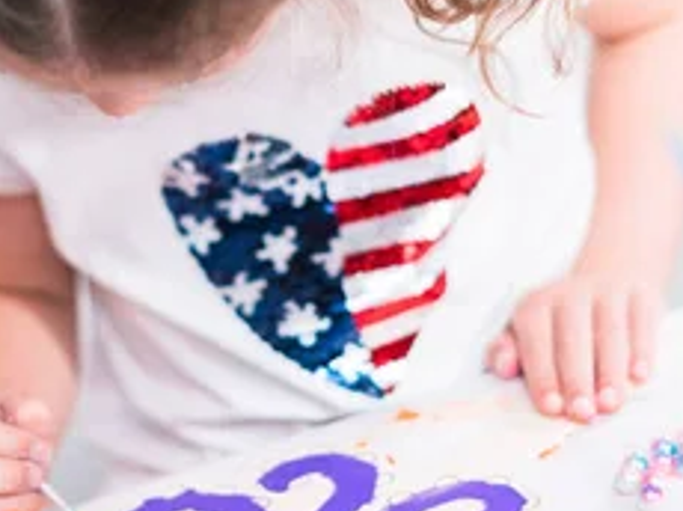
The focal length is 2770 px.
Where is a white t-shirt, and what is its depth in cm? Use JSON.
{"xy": [286, 188], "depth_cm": 123.9}
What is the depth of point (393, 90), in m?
1.249
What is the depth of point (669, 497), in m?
1.033
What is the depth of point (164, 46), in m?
1.011
